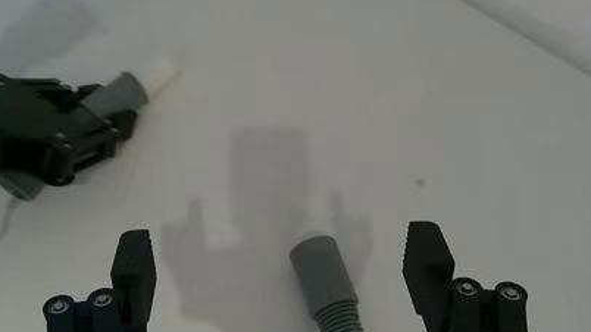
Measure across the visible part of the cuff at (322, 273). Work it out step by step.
True span ≈ 2.7 cm
Endpoints: (299, 282), (344, 266)
Apparent span = sqrt((344 - 299)^2 + (282 - 266)^2) = 48 px
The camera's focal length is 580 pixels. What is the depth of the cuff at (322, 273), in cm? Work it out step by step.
Depth = focal length * true span / apparent span = 580 * 2.7 / 48 = 32.6 cm
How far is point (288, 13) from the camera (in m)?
0.438
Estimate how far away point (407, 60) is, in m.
0.414
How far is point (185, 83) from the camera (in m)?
0.410
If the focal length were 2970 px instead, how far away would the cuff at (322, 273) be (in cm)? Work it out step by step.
Depth = focal length * true span / apparent span = 2970 * 2.7 / 48 = 167.1 cm
